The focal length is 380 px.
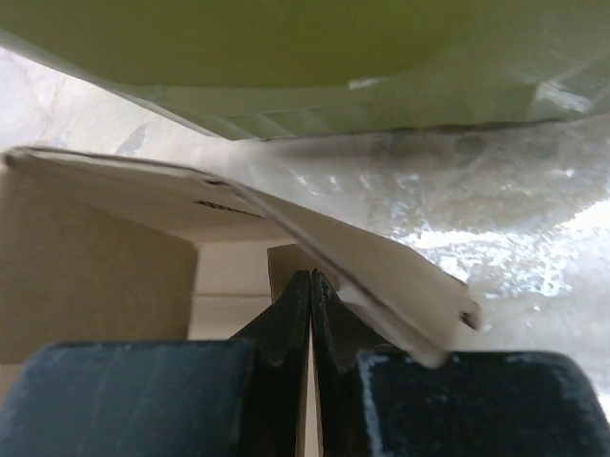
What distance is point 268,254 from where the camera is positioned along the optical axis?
0.634ft

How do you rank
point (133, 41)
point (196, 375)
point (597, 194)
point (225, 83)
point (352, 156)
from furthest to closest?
1. point (352, 156)
2. point (597, 194)
3. point (225, 83)
4. point (133, 41)
5. point (196, 375)

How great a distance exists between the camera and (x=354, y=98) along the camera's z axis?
119 millimetres

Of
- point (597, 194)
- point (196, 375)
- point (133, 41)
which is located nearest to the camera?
point (196, 375)

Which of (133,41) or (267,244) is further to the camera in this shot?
(267,244)

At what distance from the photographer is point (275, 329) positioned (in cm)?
8.8

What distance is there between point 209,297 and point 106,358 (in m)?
0.171

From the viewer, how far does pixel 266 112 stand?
135 mm

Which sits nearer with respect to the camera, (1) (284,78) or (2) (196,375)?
(2) (196,375)

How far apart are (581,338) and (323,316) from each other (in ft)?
0.347

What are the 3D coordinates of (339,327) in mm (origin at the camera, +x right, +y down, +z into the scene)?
(8, 23, 88)

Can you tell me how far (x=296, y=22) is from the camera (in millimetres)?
81

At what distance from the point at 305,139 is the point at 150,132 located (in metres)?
0.107

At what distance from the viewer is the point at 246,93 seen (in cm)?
11.9

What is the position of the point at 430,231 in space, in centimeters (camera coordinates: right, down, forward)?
(5.4, 0.1, 16.1)

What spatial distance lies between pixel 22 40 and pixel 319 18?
0.242 ft

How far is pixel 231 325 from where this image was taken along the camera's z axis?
0.194 metres

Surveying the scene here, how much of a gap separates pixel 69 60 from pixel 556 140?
16.9 centimetres

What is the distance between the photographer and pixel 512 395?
3.0 cm

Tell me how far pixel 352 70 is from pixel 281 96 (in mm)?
28

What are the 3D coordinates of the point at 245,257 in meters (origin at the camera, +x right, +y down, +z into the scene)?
(-0.031, 0.015, 0.199)

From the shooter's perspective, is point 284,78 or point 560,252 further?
point 560,252

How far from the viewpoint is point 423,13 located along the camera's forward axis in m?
0.076
